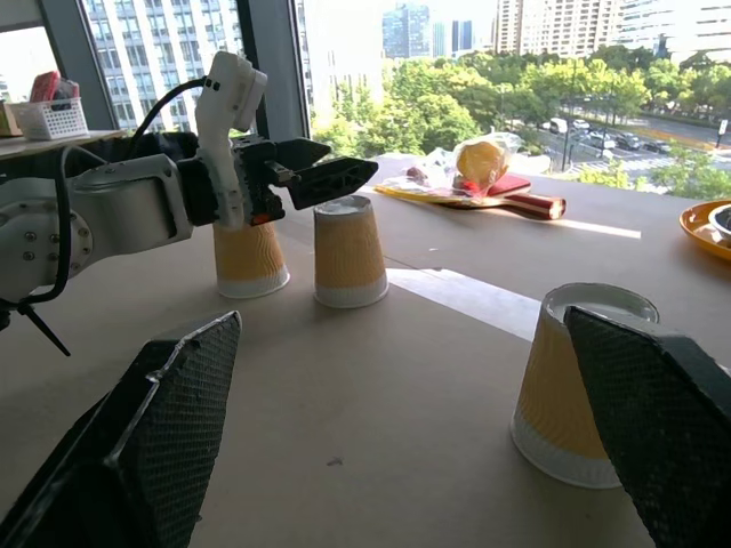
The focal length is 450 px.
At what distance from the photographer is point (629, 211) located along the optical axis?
56.6 centimetres

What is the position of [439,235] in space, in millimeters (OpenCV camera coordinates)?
(95, -50, 550)

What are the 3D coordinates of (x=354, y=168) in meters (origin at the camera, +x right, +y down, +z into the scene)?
(-0.004, -0.087, 0.366)

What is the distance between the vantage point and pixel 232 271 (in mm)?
439

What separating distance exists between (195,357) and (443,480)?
0.652 ft

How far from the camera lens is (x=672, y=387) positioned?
0.222ft

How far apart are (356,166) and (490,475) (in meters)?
0.241

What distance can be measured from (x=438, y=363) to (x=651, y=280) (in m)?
0.227

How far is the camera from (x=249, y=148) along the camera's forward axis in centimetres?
34.5

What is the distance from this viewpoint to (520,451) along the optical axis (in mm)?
249

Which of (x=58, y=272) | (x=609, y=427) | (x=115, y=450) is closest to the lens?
(x=115, y=450)

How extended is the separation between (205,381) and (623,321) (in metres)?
0.077

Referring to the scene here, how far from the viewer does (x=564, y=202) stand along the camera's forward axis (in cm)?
57.4

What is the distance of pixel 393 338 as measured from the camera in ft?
1.186

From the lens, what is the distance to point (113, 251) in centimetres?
31.1

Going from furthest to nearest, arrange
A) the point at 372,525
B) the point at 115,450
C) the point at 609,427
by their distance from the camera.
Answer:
the point at 372,525, the point at 609,427, the point at 115,450

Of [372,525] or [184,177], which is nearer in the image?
[372,525]

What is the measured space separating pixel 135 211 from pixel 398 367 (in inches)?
8.25

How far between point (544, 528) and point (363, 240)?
0.820ft

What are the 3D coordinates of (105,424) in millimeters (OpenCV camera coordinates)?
(-34, 19, 60)

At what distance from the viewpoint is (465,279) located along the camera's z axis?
442mm

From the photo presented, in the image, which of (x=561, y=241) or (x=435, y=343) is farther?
(x=561, y=241)

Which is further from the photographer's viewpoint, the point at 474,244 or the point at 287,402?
the point at 474,244
